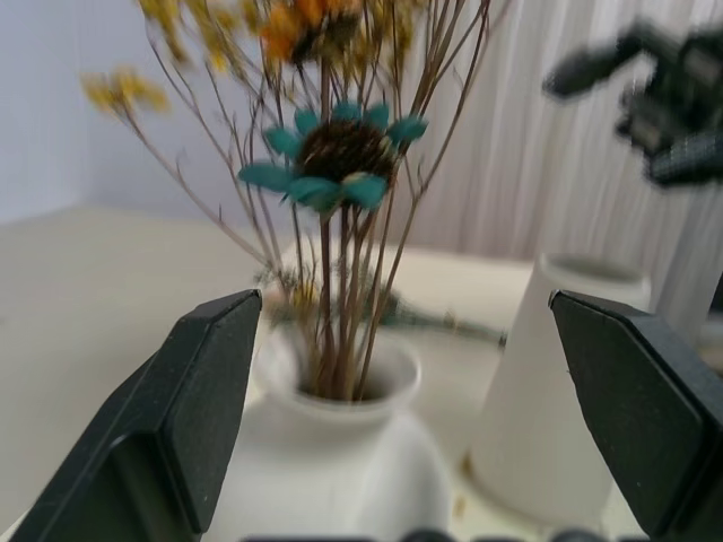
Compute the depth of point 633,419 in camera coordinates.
2.9 inches.
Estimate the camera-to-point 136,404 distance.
2.4 inches.
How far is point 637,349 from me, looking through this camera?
2.8 inches.
